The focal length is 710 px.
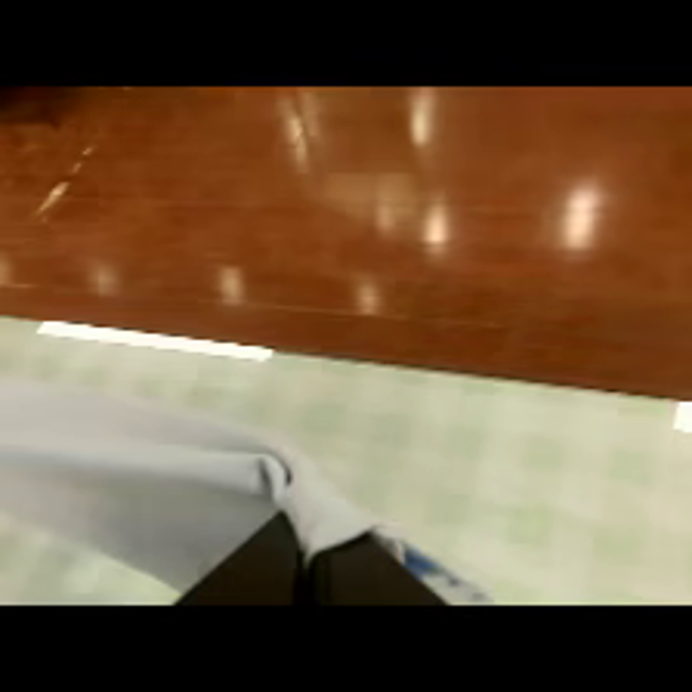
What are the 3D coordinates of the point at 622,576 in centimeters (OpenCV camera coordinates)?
(28.1, 16.8, 62.0)

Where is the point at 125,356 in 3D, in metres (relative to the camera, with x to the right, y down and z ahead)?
(-0.219, -0.035, 0.884)

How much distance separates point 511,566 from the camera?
645 millimetres

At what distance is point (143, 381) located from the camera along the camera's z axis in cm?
85.8

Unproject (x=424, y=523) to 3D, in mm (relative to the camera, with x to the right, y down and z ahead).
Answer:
(120, 135, 685)

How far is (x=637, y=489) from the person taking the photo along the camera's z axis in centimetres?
65.7

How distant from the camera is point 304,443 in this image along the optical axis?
2.506 ft

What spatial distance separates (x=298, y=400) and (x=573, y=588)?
33.8 centimetres

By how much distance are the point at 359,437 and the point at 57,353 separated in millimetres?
423

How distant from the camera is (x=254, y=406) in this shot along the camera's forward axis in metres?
0.804

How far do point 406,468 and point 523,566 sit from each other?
0.146 m

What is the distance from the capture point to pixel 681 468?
0.658 meters

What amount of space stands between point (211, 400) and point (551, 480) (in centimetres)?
37.9

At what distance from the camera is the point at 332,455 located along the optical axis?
747 mm

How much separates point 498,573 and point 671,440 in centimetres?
21.1

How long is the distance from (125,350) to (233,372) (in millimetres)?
154

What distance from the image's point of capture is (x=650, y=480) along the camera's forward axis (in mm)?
658

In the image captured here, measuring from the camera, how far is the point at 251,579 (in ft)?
0.462
